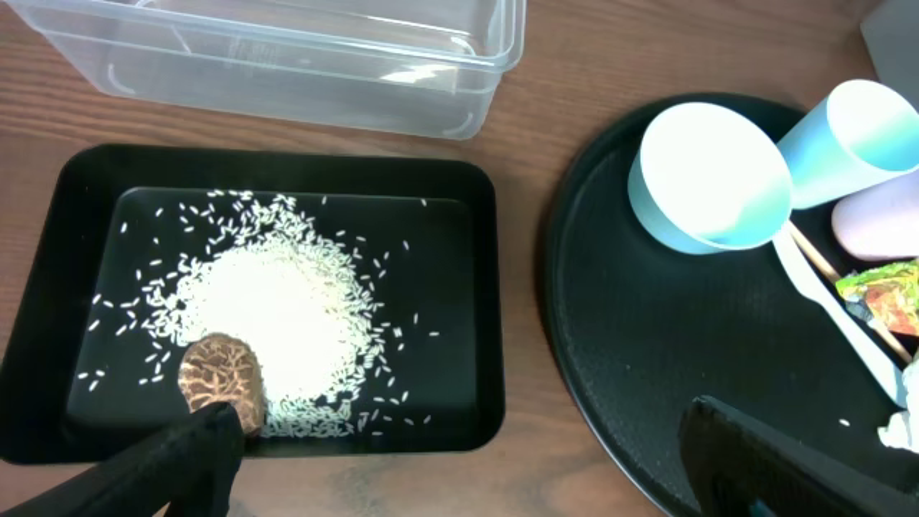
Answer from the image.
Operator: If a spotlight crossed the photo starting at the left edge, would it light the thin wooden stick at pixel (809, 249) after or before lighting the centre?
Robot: after
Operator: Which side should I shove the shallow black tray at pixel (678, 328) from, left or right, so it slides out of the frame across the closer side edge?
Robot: left
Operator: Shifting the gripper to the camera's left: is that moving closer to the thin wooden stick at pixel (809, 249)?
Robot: no
